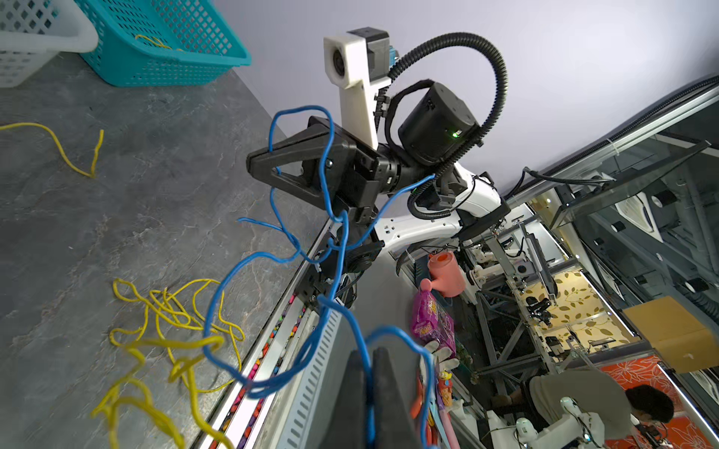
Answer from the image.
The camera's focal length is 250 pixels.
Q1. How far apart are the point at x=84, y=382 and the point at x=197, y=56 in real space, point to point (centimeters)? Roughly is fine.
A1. Approximately 40 centimeters.

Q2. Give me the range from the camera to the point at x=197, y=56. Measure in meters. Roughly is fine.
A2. Somewhere near 0.38 meters.

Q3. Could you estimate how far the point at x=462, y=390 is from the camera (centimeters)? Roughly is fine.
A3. 77 centimeters or so.

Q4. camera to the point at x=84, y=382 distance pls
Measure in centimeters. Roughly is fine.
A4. Depth: 23 centimeters.

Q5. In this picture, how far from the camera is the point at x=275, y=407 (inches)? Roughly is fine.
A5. Its depth is about 14 inches.

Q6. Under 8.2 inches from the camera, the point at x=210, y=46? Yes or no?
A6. no

